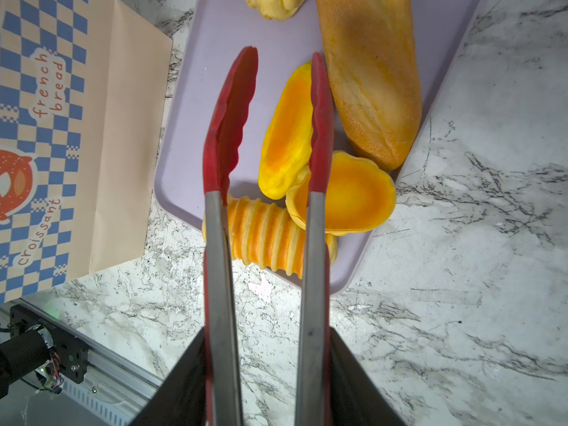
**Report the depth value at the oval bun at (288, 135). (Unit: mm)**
218 mm.

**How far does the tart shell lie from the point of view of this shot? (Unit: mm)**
205 mm.

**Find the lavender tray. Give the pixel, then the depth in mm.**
(196, 110), 286 mm

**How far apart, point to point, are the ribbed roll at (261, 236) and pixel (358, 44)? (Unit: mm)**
173 mm.

